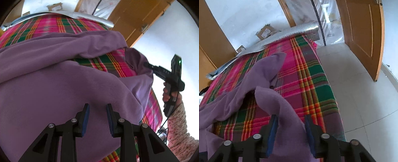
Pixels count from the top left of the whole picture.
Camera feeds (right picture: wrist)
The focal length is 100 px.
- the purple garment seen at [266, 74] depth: 23.2 cm
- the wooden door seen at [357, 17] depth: 82.1 cm
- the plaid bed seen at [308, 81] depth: 22.6 cm
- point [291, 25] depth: 122.8 cm
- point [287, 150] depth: 9.5 cm
